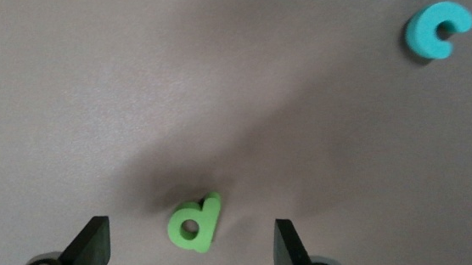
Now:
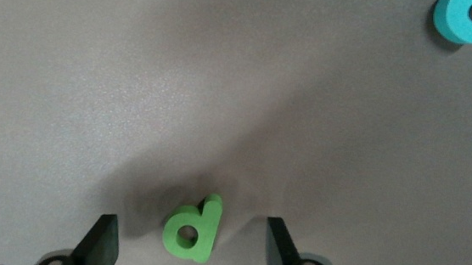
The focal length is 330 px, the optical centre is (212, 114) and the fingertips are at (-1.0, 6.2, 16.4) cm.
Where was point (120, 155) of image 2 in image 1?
[130, 157]
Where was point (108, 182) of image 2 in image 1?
[119, 181]
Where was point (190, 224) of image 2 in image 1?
[192, 218]
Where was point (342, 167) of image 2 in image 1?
[328, 168]
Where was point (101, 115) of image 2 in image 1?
[113, 121]
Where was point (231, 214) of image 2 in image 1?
[229, 209]
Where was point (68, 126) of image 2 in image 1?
[84, 132]
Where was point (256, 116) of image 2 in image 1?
[251, 123]
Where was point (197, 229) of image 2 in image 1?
[198, 222]
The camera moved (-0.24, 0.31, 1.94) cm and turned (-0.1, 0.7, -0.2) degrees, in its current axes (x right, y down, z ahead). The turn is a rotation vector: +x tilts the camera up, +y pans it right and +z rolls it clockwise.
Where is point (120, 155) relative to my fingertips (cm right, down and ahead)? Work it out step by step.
Match in image 1: (130, 157)
Lens distortion: small
With the camera's turn undone = (130, 157) rotated by (0.1, -0.7, 0.2) degrees = (126, 156)
Disparity in x = 126 - 120 = 6 px, too small to triangulate
Depth ≈ 15.5 cm
Right of the camera = (x - centre x) × depth / focal length = (120 - 212) × 15.5 / 330 = -4.3 cm
Down from the camera = (y - centre y) × depth / focal length = (155 - 114) × 15.5 / 330 = 1.9 cm
From the fingertips = (right, down, depth) - fingertips = (-4.3, 1.9, 15.5) - (-1.0, 6.2, 16.4) = (-3.3, -4.3, -0.9) cm
Between the fingers? no
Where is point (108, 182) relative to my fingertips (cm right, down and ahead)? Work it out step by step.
Match in image 1: (119, 181)
Lens distortion: small
With the camera's turn undone = (119, 181) rotated by (0.1, -0.7, 0.2) degrees = (114, 180)
Disparity in x = 114 - 108 = 6 px, too small to triangulate
Depth ≈ 15.7 cm
Right of the camera = (x - centre x) × depth / focal length = (108 - 212) × 15.7 / 330 = -4.9 cm
Down from the camera = (y - centre y) × depth / focal length = (182 - 114) × 15.7 / 330 = 3.2 cm
From the fingertips = (right, down, depth) - fingertips = (-4.9, 3.2, 15.7) - (-1.0, 6.2, 16.4) = (-3.9, -3.0, -0.7) cm
Between the fingers? no
